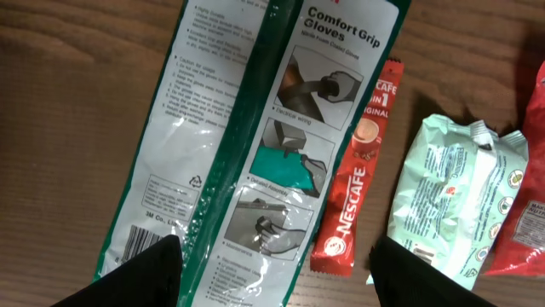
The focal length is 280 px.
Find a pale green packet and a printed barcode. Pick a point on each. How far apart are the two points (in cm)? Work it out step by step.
Pale green packet: pixel (464, 167), depth ~ 18.3 cm
Printed barcode: pixel (142, 238), depth ~ 18.7 cm
Offset across the image ~ 22.2 cm
Depth offset = 18.7 - 18.3 = 0.4 cm
Total distance = sqrt(offset across the image**2 + depth offset**2) = sqrt(22.2**2 + 0.4**2) = 22.2 cm
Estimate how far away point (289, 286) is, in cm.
19.2
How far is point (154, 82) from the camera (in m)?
0.19
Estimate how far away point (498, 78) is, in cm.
20.0
